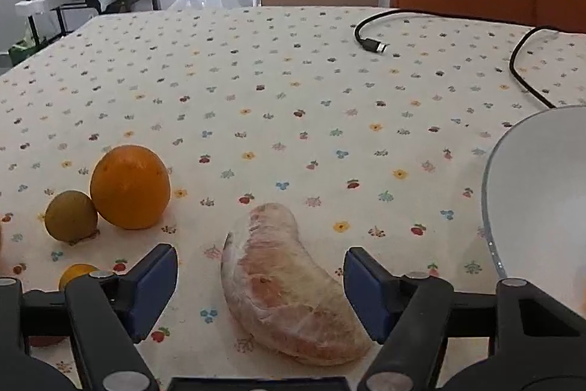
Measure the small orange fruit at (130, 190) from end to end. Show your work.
Real size ~ 4.0 cm
Opposite edges: (130, 145), (130, 228)
Size in pixels = 228 - 145 = 83 px
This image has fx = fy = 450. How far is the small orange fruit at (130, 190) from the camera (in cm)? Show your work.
Depth = focal length * real size / size in pixels = 450 * 4.0 / 83 = 21.7 cm
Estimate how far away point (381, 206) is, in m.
0.213
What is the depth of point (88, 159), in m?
0.272
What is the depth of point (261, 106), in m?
0.305
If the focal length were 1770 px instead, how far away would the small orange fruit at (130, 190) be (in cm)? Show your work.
Depth = focal length * real size / size in pixels = 1770 * 4.0 / 83 = 85.3 cm
